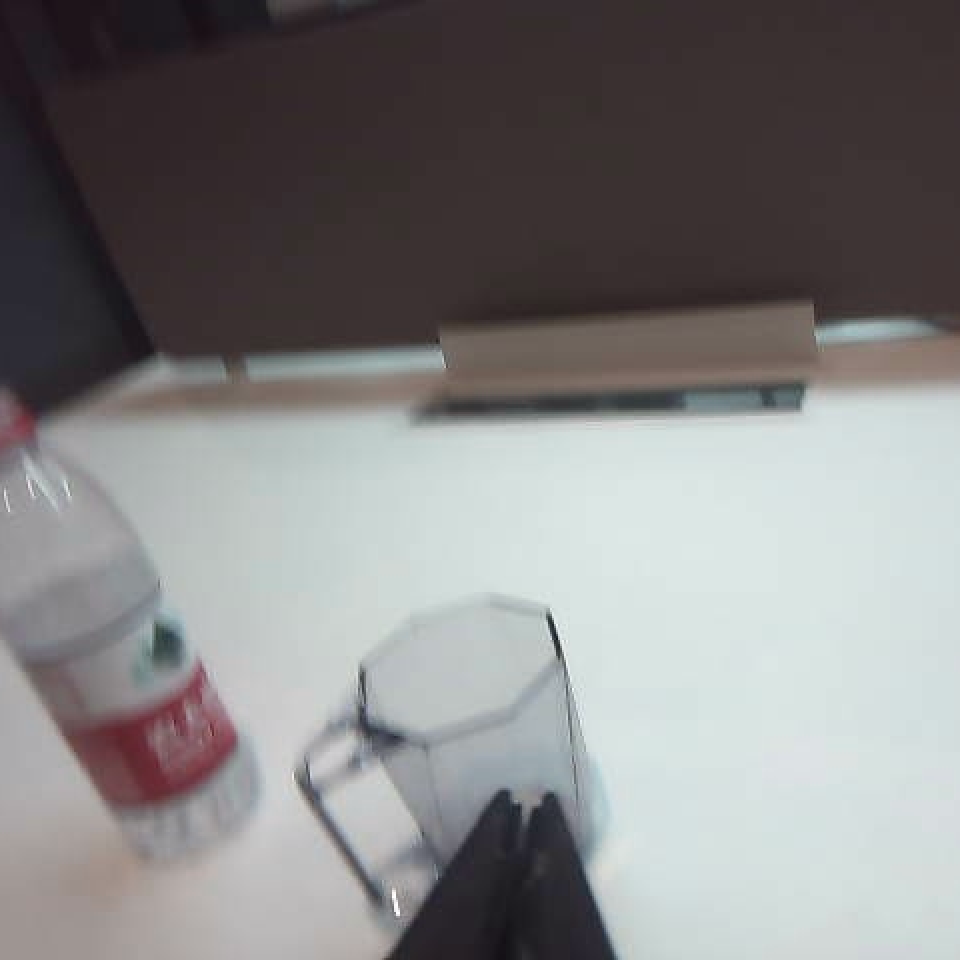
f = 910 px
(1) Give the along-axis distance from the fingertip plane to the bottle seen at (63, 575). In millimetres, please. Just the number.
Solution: 218
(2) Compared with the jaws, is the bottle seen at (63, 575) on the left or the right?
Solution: left
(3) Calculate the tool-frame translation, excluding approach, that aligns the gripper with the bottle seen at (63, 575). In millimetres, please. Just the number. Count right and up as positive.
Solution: (-211, -138)
